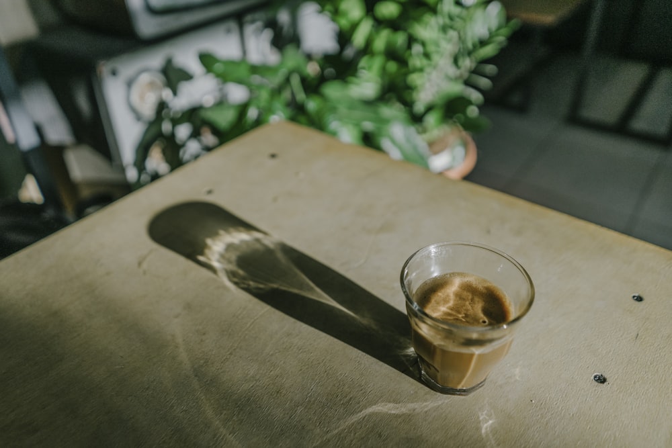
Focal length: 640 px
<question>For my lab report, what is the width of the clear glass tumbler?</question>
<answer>7.3 cm.</answer>
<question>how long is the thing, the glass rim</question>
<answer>8.2 cm.</answer>
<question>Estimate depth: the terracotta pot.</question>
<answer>118.3 cm.</answer>
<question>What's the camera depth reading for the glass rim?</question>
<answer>37.9 cm.</answer>
